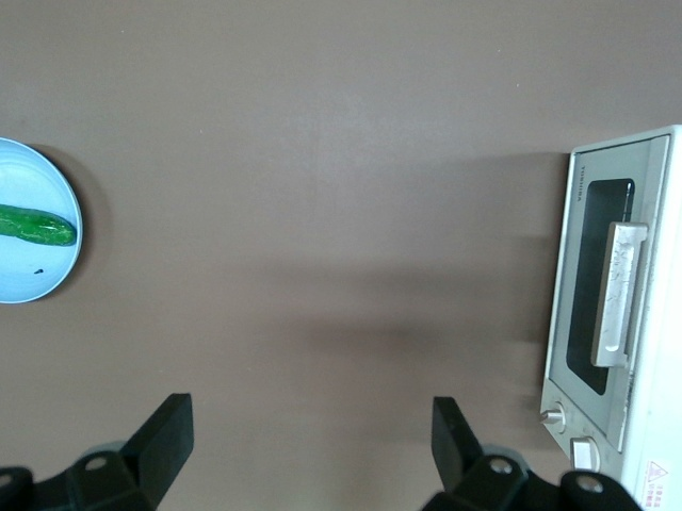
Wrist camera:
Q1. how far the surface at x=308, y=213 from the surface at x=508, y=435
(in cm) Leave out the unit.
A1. 43.2

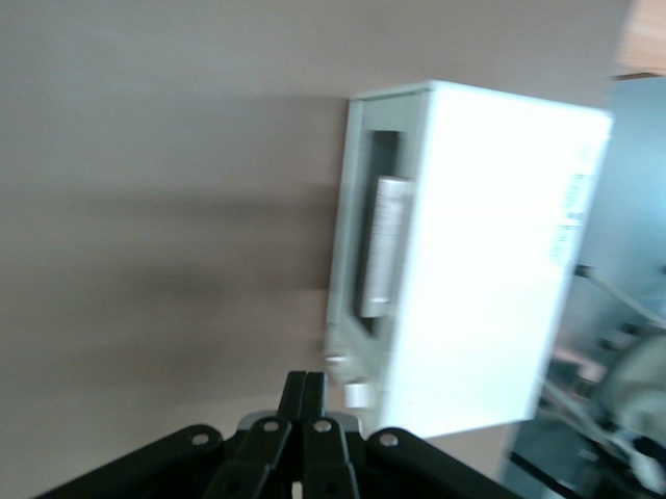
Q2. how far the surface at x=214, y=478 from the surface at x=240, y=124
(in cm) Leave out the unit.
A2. 45.0

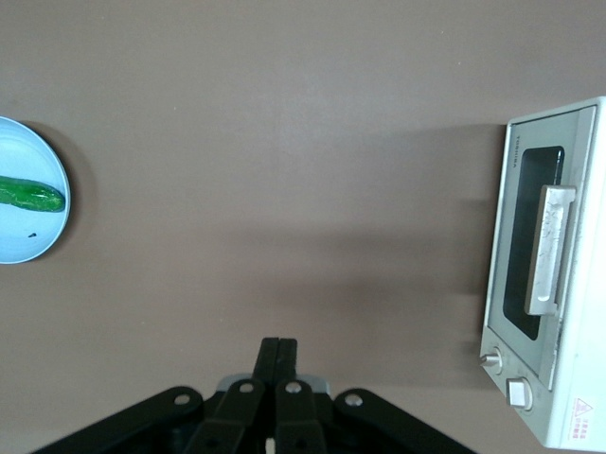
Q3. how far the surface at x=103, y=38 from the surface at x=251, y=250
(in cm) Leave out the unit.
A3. 38.6

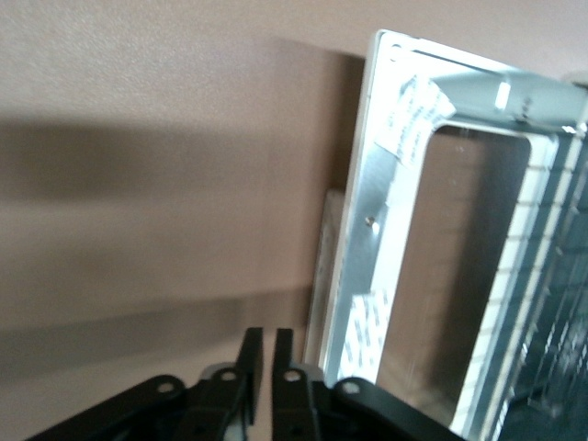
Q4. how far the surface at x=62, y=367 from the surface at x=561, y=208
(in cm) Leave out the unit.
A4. 31.3

